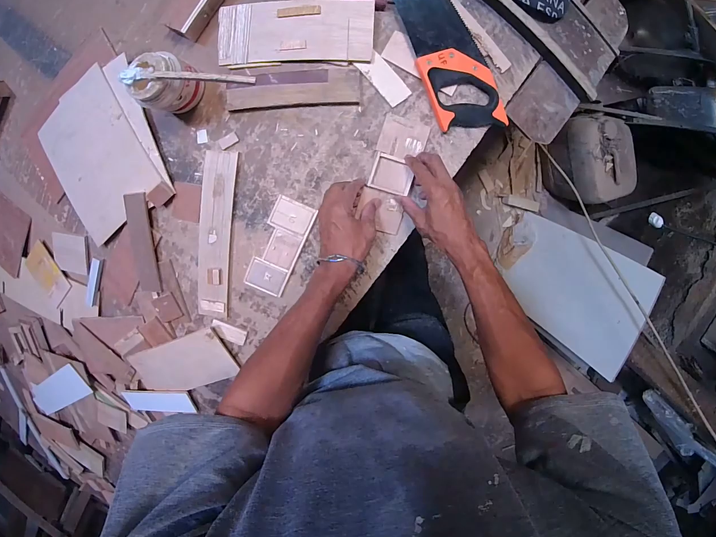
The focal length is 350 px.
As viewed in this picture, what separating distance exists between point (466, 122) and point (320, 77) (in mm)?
230

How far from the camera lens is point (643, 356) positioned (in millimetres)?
773

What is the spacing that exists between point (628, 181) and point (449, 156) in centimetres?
90.0

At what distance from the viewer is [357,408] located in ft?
1.096

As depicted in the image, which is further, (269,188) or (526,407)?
(269,188)

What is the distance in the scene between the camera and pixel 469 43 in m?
0.440

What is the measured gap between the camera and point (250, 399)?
339 millimetres

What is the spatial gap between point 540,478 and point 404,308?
536 mm

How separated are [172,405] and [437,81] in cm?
76.3

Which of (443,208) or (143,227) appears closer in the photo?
(443,208)

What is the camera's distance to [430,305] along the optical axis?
0.766 m

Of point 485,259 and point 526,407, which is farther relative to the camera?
point 485,259

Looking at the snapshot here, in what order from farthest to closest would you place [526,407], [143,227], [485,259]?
[143,227] > [485,259] > [526,407]

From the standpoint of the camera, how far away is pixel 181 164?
0.485 metres

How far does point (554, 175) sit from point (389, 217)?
3.099 ft

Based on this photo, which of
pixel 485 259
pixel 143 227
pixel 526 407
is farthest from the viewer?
pixel 143 227

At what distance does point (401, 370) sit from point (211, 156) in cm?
43.0

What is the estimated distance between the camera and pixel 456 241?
17.63 inches

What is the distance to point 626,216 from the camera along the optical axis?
1.168 metres

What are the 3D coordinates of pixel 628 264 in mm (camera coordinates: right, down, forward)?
(767, -3, 774)

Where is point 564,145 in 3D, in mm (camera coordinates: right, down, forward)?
(709, -419, 998)

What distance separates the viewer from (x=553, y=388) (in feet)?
1.102

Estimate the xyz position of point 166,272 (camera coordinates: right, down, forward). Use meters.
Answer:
(-0.327, 0.008, 0.534)
